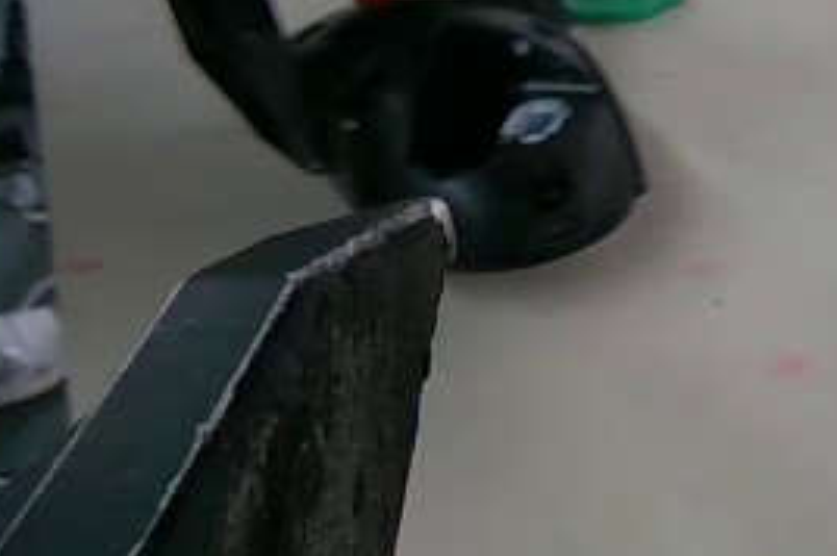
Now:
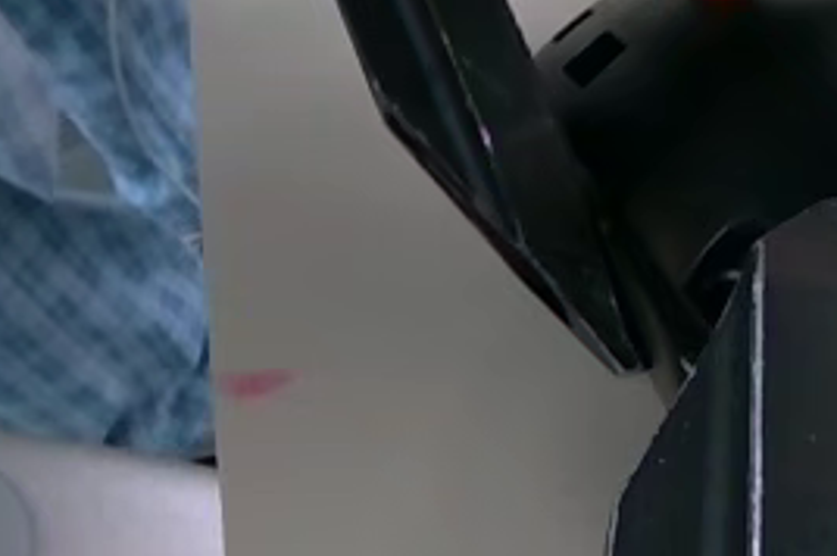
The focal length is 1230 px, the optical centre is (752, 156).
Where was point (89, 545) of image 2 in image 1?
out of view
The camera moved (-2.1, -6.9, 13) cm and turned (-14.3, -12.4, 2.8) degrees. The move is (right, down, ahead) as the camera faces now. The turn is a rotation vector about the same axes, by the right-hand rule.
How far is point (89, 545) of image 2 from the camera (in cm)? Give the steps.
Match in image 1: out of view, so can't triangulate
Depth ~ 32.1 cm
